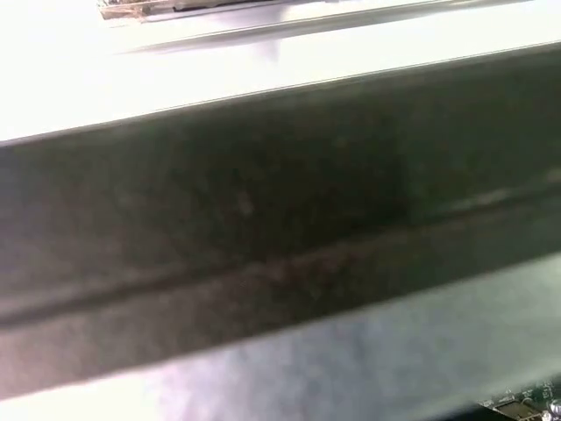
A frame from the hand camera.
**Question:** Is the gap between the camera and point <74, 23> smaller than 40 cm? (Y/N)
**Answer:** Y

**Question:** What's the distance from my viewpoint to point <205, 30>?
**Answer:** around 19.6 cm

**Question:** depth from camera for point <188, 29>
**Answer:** around 19.6 cm

